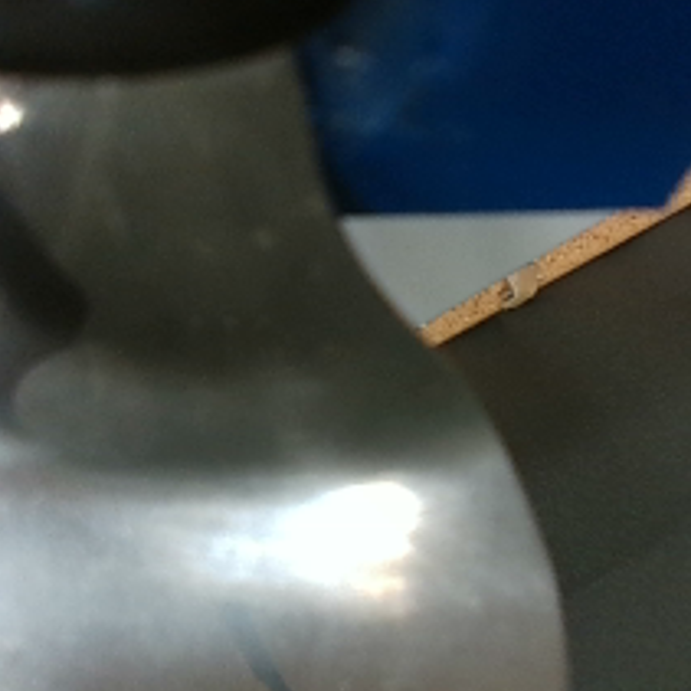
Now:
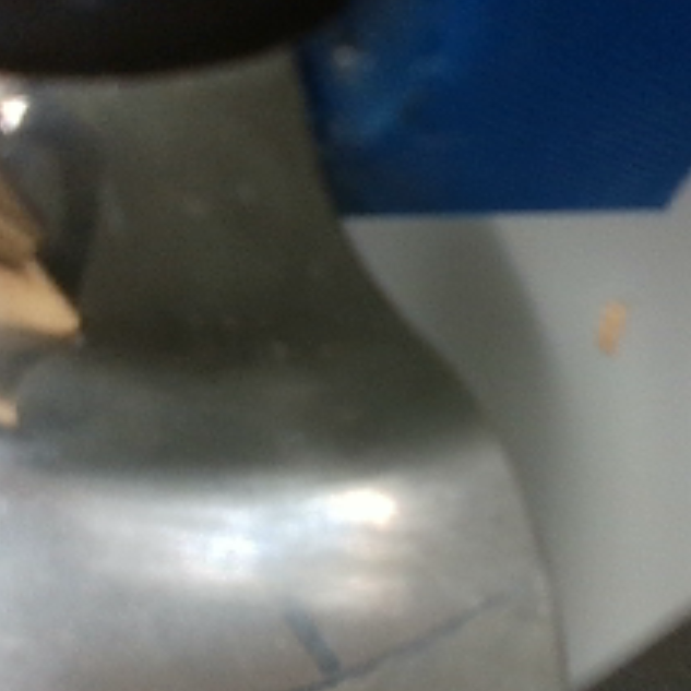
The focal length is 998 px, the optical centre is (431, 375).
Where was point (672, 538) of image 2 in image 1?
[502, 239]
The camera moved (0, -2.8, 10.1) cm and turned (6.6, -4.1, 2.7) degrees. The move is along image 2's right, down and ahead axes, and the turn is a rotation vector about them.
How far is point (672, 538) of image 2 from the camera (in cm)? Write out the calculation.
Same point in image 1: (502, 239)
Lens distortion: small
Without the rotation = (502, 239) rotated by (-6.6, 4.1, -2.7) degrees = (570, 349)
Disparity in y = 349 − 538 = -189 px
Pixels from centre = 349 − 375 = -26 px
Depth = (focal length × move down − pixels from centre × move ahead) ÷ disparity = (998 × (-2.8) − (-26) × 10.1) ÷ (-189) = (-2794.4 − (-262.6)) ÷ (-189) = -2531.8 ÷ (-189) = 13.4 cm
